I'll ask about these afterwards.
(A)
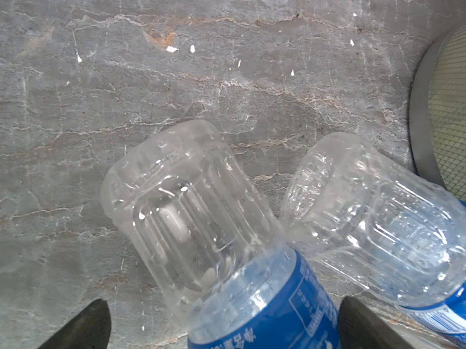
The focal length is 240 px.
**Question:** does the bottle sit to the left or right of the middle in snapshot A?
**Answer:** right

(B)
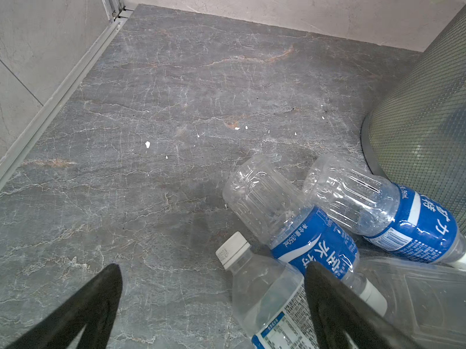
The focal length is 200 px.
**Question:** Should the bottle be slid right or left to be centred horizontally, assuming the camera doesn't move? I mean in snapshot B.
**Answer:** left

